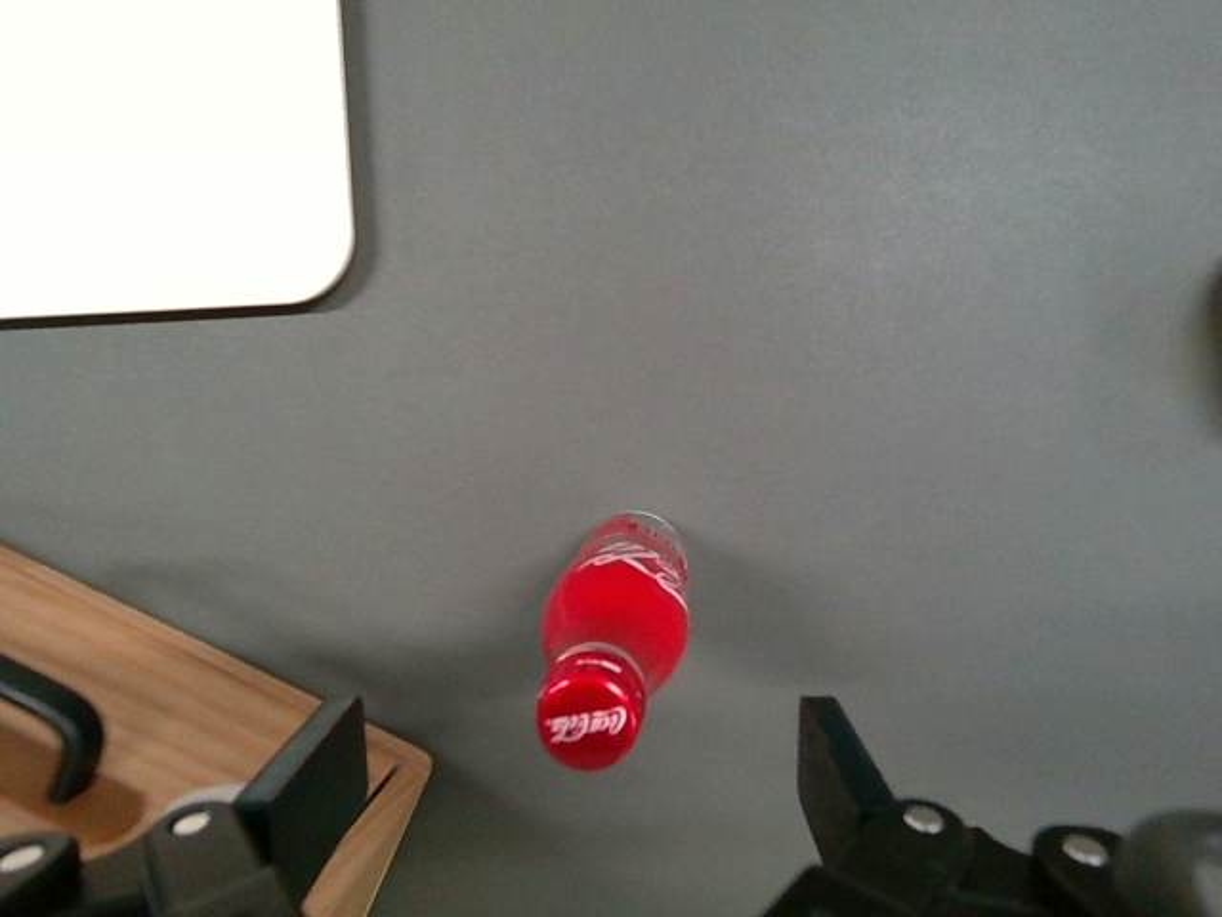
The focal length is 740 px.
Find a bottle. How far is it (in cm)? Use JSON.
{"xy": [617, 602], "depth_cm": 24.5}
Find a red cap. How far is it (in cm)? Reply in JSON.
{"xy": [592, 698], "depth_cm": 19.4}
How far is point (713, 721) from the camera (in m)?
0.374
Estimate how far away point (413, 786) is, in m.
0.356
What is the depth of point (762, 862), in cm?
37.9
